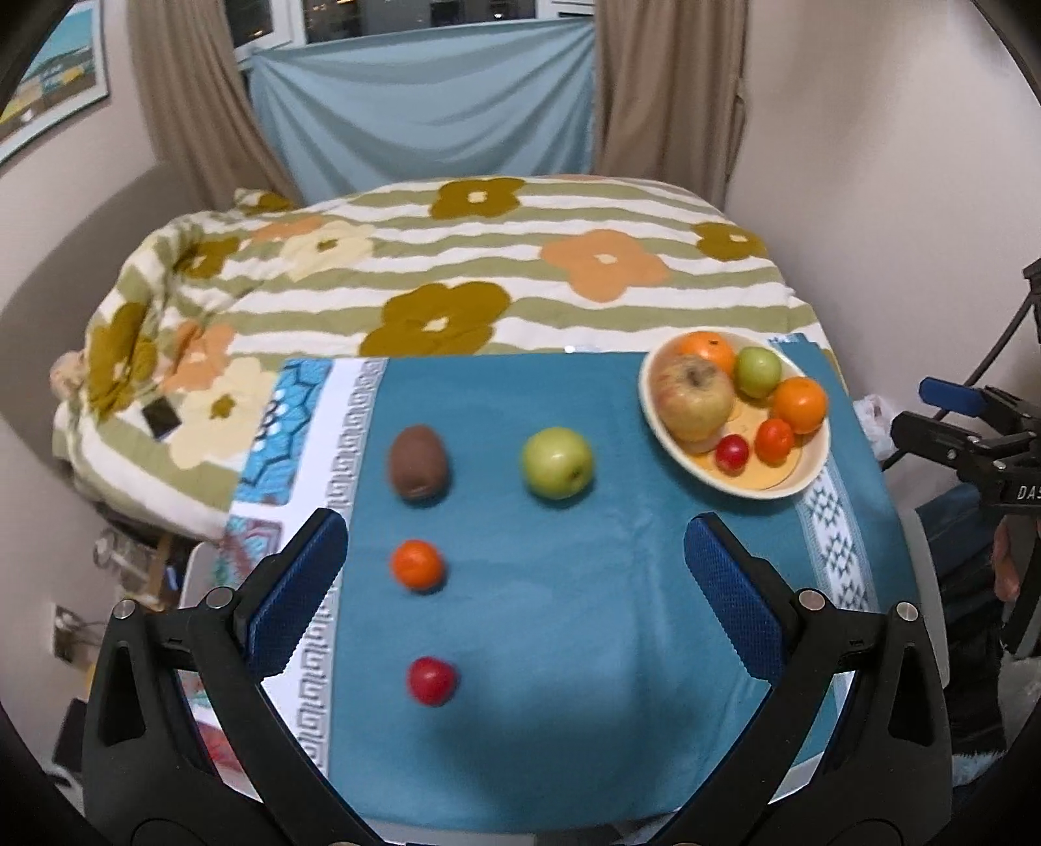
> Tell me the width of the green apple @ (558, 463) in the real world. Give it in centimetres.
5.3 cm
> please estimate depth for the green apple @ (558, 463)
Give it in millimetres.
282 mm
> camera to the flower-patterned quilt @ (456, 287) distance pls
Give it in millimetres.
791 mm
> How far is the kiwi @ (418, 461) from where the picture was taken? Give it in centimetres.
29.7 cm
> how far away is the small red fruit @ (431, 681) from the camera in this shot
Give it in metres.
0.202 m
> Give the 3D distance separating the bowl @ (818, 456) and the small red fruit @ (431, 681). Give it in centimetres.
36.1 cm
